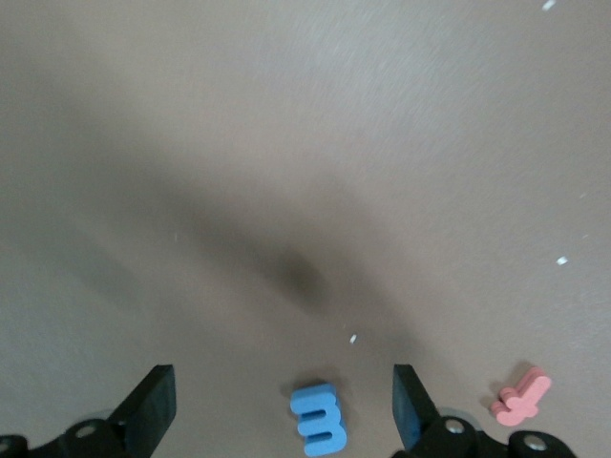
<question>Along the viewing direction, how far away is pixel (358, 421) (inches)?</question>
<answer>approximately 7.9 in</answer>
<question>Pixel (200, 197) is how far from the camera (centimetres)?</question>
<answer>approximately 17.4 cm</answer>
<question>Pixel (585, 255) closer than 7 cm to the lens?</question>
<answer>no</answer>
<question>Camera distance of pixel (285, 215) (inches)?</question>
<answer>approximately 6.9 in</answer>
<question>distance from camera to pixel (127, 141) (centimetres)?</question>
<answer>approximately 16.9 cm</answer>
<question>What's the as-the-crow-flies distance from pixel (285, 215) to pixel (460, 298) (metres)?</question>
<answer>approximately 0.095 m</answer>
